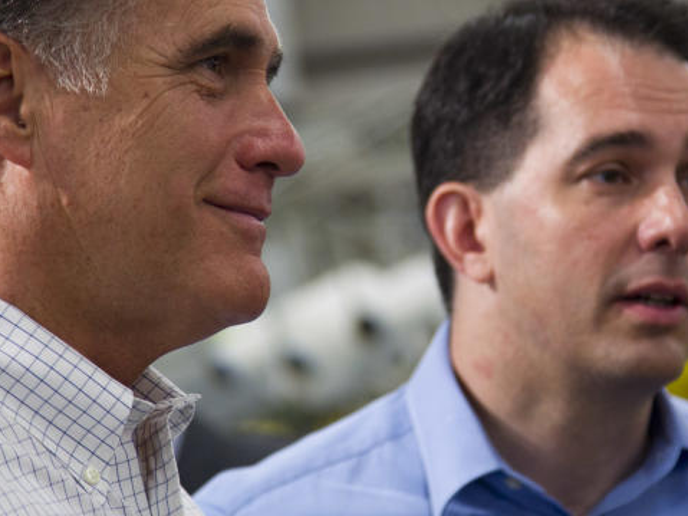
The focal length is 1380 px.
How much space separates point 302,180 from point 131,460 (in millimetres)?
3128

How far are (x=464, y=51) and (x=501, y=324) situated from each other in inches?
14.1

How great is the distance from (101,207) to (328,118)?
10.2 ft

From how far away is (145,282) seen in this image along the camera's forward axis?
3.07 feet

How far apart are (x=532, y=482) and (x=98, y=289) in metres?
0.66

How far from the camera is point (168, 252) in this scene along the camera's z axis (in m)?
0.94

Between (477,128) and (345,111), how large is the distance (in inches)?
114

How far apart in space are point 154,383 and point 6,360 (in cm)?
17

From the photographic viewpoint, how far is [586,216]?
56.6 inches

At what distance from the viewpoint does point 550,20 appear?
1.59 meters

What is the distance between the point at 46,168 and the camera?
3.00ft

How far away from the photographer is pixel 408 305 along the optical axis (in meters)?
3.67

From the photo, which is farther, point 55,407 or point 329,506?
point 329,506

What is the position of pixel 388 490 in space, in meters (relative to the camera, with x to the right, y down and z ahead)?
(0.05, 0.24, 1.44)

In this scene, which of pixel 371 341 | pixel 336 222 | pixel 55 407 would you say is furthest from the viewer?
pixel 336 222

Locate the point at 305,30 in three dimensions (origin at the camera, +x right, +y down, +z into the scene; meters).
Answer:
(-0.32, -1.86, 11.37)

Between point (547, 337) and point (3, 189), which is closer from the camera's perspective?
point (3, 189)

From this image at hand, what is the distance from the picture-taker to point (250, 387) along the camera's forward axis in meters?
3.95

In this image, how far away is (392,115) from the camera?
3787 millimetres

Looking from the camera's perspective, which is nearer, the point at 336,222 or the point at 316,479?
the point at 316,479

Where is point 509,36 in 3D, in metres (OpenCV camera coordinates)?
(0.19, -0.26, 1.61)

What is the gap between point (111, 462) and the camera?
93cm

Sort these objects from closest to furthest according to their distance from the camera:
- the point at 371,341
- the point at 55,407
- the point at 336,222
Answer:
the point at 55,407 → the point at 371,341 → the point at 336,222
